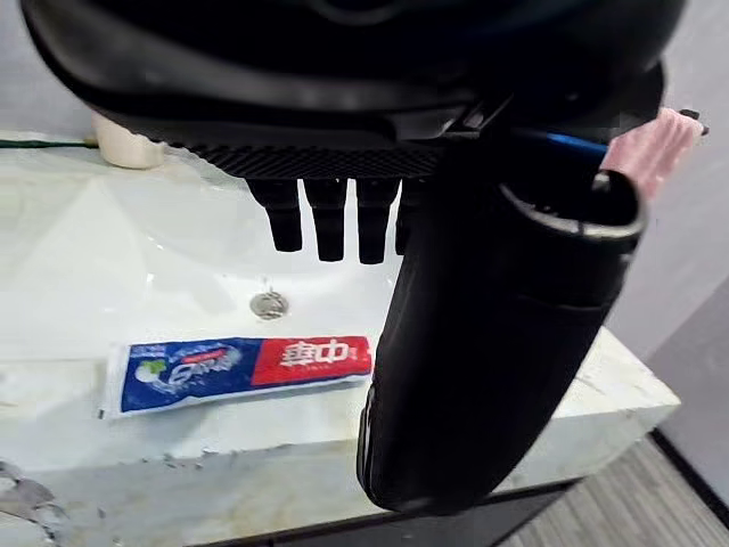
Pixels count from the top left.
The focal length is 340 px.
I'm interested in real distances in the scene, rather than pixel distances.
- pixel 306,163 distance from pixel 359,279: 20.3 inches
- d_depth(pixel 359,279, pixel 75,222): 8.7 inches
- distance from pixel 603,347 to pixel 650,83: 15.6 inches
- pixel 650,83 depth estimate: 1.9 inches
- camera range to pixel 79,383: 8.8 inches
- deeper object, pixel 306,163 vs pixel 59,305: pixel 59,305
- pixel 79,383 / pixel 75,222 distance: 9.1 inches
